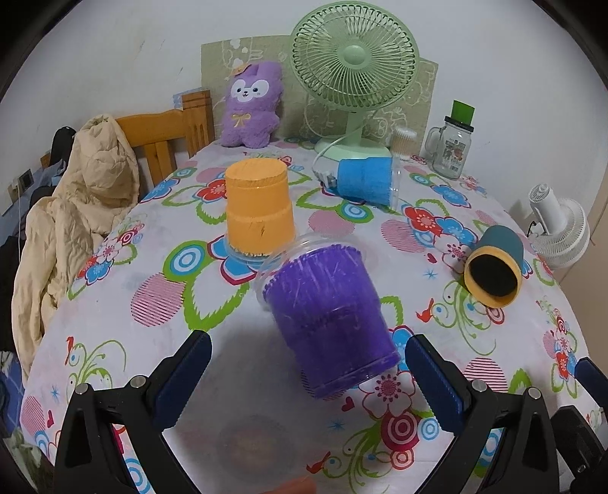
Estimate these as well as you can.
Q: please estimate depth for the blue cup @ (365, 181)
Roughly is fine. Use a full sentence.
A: The blue cup @ (365, 181) appears at a camera distance of 271 millimeters.
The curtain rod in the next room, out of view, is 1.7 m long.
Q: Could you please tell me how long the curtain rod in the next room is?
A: 1.7 m
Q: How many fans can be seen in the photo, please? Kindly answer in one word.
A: Two
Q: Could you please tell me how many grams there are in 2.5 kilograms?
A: There are 2,500 grams in 2.5 kilograms.
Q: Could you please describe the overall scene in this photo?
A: A table covered with a colourful floral cloth holds several colourful cups, some of them tipped over, along with other household items. Dark gripper fingers reach in from the bottom of the view. A beige garment hangs at the left, and there is a pale wall behind the table.
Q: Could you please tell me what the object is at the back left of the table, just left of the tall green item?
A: A purple plush toy
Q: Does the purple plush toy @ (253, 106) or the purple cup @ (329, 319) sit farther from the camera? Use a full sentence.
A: Of the purple plush toy @ (253, 106) and the purple cup @ (329, 319), the one sitting further away is the purple plush toy.
